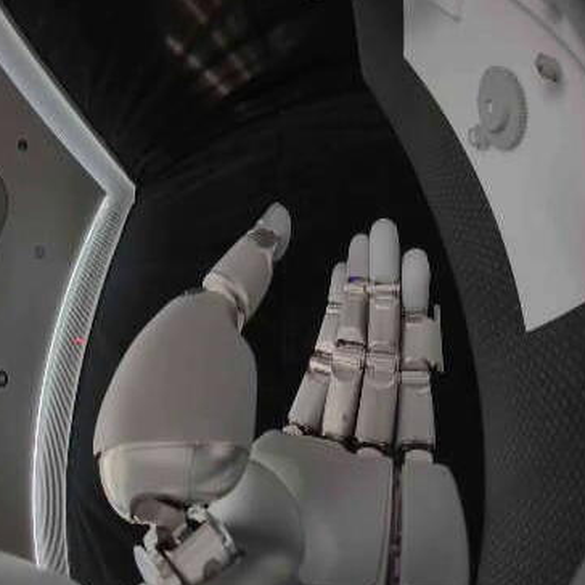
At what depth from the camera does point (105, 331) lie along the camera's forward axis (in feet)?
3.407

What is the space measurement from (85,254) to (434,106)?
187.1cm

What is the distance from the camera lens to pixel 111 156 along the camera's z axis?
1.269m

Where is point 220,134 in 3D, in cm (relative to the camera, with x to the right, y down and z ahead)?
(-44.7, -82.8, 124.1)

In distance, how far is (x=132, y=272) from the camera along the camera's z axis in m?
1.099

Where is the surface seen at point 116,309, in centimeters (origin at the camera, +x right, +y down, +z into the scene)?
(-105.7, 6.8, 105.6)

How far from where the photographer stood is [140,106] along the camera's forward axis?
102.4 cm

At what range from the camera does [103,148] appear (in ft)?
3.965

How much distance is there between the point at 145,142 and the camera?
125.2 cm

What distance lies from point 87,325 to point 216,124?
4.616 feet

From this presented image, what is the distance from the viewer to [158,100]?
3.355 ft

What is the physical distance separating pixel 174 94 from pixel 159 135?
0.321 metres

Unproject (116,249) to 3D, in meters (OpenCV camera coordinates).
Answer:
(-1.294, -0.274, 1.292)

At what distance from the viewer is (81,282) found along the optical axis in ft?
3.531

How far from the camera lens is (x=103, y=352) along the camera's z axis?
0.986 metres
